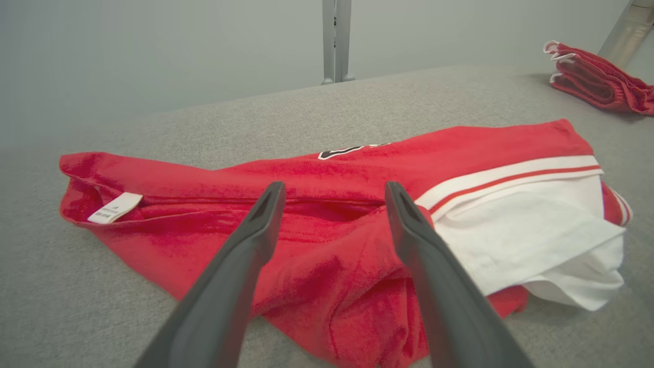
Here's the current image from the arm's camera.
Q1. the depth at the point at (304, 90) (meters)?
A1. about 0.399 m

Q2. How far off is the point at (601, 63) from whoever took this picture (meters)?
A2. about 0.329 m

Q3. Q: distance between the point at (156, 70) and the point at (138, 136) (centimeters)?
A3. about 36.7 cm

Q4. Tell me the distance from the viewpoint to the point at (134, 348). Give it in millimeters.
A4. about 140 mm

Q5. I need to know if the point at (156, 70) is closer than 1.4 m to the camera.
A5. yes

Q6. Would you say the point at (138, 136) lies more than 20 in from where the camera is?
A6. no

